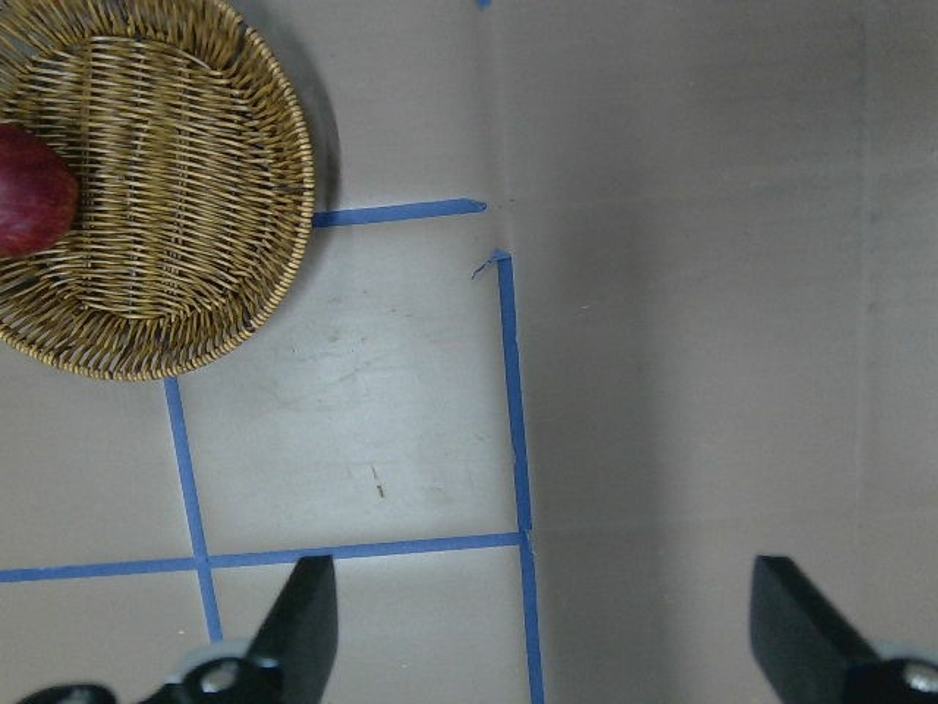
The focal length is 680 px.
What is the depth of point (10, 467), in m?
0.48
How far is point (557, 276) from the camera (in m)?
0.46
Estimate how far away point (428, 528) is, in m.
0.49
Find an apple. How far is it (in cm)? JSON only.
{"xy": [37, 182], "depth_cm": 38.6}
